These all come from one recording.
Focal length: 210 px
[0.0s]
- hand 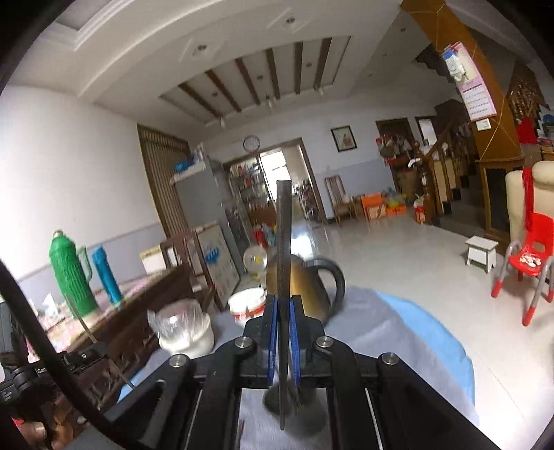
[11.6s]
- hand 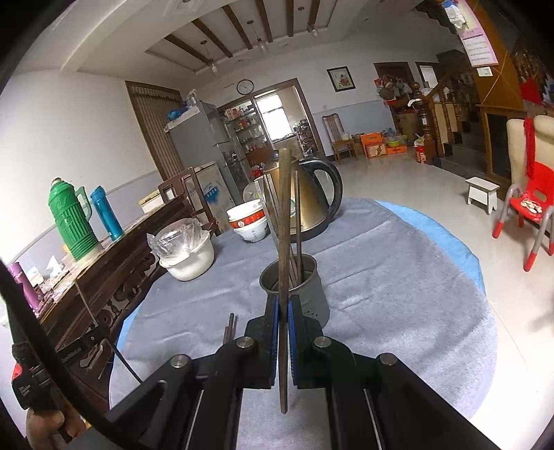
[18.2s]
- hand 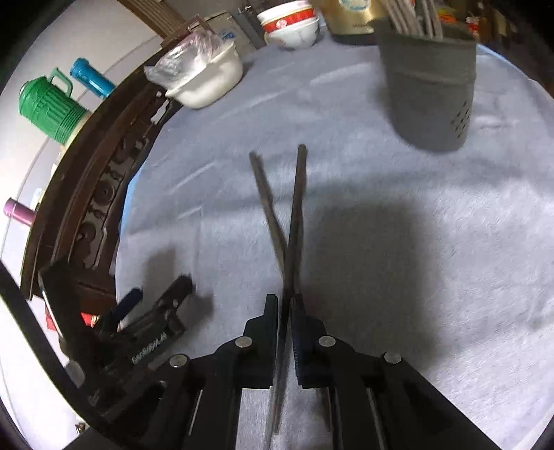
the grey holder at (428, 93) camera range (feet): 0.5
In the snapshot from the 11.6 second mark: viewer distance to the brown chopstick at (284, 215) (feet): 0.3
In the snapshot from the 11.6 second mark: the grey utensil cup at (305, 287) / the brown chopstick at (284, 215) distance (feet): 0.6
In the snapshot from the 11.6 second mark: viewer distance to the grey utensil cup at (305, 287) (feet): 0.8
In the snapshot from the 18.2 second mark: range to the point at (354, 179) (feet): 0.5
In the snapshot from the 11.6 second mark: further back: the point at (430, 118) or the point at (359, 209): point at (430, 118)
